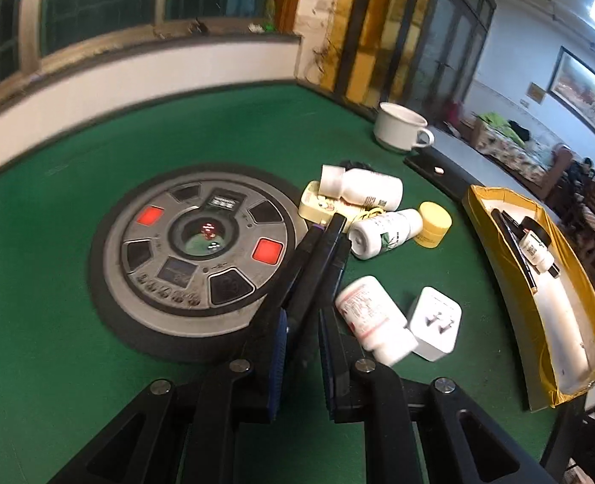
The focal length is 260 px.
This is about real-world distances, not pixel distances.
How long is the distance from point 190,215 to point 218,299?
0.316 ft

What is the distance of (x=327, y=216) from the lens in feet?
0.800

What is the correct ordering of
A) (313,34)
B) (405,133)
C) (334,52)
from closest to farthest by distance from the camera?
(405,133) → (313,34) → (334,52)

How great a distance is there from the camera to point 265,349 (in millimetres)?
85

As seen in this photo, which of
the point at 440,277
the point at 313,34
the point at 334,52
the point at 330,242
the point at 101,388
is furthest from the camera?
the point at 334,52

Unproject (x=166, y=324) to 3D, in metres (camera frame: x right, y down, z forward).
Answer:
(-0.094, 0.058, 0.164)

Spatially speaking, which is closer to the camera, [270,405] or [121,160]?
[270,405]

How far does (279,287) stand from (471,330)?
0.593 feet

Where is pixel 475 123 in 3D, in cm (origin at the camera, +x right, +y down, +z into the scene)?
(262.2, -176.9, 293.5)

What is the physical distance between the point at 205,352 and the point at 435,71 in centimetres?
354.7

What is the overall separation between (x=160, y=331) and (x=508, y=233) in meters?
0.404

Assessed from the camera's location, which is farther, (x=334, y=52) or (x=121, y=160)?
(x=334, y=52)

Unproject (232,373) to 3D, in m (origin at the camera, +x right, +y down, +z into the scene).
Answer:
(-0.020, 0.040, 0.071)

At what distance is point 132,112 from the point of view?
0.405m

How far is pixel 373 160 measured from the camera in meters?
0.372

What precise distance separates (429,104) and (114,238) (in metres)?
3.694

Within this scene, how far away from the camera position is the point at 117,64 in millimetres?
702

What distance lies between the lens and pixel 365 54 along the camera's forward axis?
1201 mm

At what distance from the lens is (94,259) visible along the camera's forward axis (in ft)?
0.607

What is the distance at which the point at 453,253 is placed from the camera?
260 millimetres

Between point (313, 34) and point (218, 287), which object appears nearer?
point (218, 287)

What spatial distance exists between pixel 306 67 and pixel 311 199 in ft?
4.979

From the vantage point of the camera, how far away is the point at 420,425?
0.194 feet
